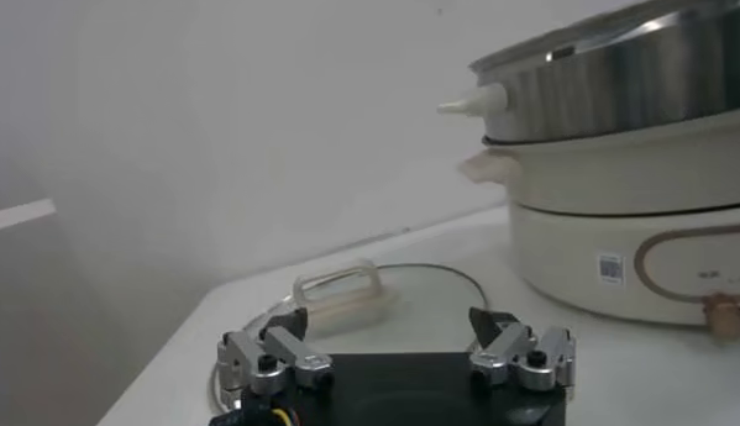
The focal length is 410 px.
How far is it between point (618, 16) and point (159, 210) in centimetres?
67.5

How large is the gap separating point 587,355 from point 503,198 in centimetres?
43.2

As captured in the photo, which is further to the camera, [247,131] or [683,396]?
[247,131]

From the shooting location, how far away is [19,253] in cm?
68.5

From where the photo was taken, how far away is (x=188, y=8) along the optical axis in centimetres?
61.0

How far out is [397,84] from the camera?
64.8 cm

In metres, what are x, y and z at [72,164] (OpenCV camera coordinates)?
(-0.486, -0.079, 0.655)

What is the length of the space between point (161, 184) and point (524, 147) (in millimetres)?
586

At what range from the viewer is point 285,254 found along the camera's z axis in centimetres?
70.7

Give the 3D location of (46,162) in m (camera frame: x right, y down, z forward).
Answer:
(-0.527, -0.082, 0.653)

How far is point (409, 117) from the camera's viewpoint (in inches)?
26.04

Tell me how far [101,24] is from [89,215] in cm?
30.4

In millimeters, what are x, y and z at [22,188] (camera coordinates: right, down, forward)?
(-573, -41, 660)

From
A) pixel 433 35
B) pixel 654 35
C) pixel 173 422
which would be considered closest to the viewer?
pixel 654 35

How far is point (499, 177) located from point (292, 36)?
43.7 cm

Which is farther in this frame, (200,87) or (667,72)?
(200,87)

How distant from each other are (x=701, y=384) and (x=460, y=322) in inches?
7.02

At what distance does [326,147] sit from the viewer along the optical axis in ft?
2.19

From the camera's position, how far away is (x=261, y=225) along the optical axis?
2.272ft

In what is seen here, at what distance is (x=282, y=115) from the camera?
0.65 meters

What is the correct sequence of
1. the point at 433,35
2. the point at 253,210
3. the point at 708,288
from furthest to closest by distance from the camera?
1. the point at 253,210
2. the point at 433,35
3. the point at 708,288

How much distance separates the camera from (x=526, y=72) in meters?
0.30

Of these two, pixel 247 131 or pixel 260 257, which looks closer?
pixel 247 131
